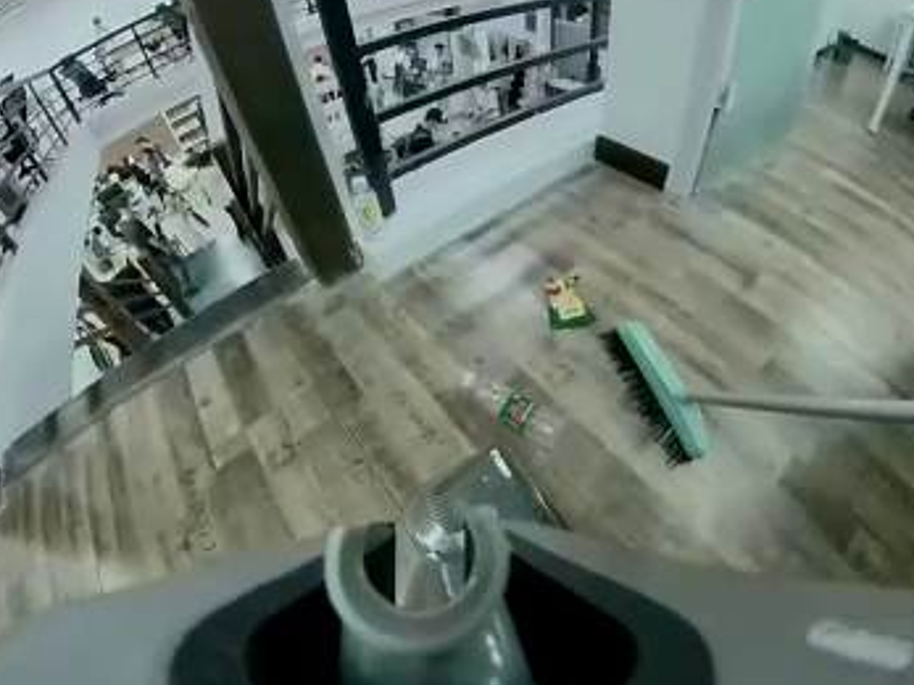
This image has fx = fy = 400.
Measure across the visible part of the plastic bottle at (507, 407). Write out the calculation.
Physical size ≈ 23.6 cm
Edge pixels: (461, 383), (556, 433)
Size in pixels = √((556 - 461)² + (433 - 383)²) = 107 px
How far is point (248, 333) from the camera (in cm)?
111.8
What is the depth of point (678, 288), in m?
0.967
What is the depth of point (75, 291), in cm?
222.1
